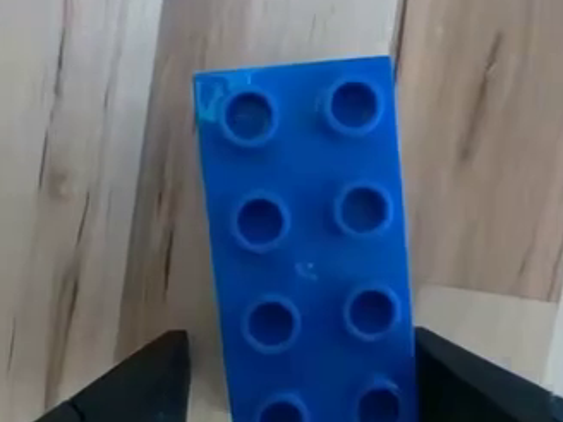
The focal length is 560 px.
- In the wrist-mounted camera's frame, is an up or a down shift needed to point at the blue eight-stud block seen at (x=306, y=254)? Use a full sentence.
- In the gripper's camera frame, the direction toward the blue eight-stud block seen at (x=306, y=254) is up.
